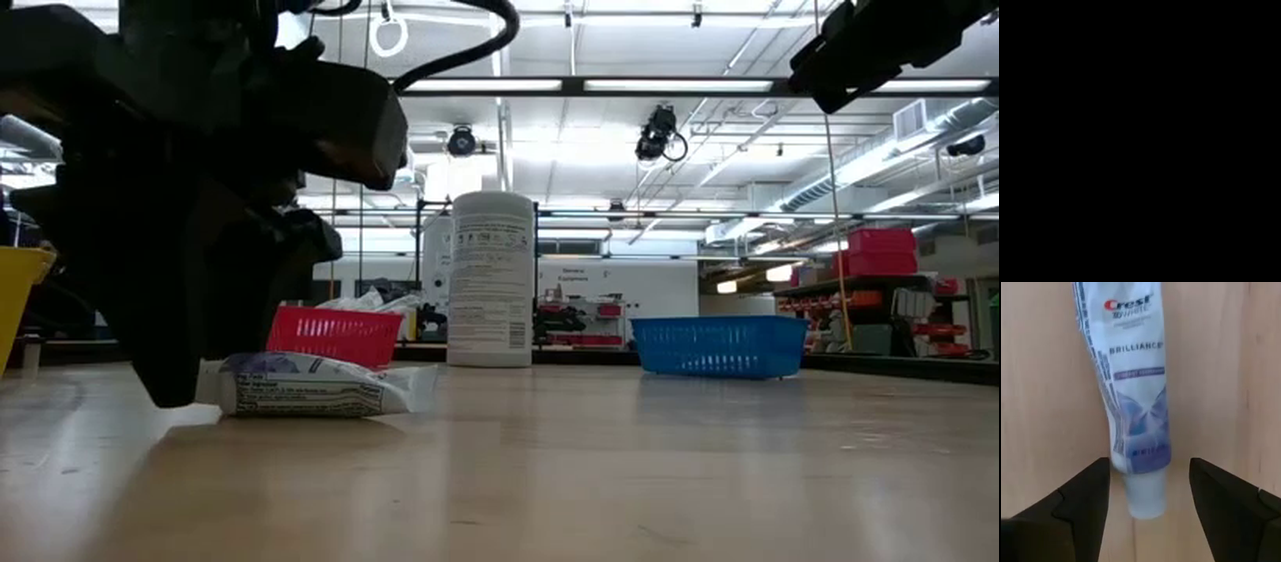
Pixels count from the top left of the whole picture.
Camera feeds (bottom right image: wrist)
The end effector points straight at the toothpaste tube at (1130,393) after shifting 0.9 centimeters to the left and 3.7 centimeters up.
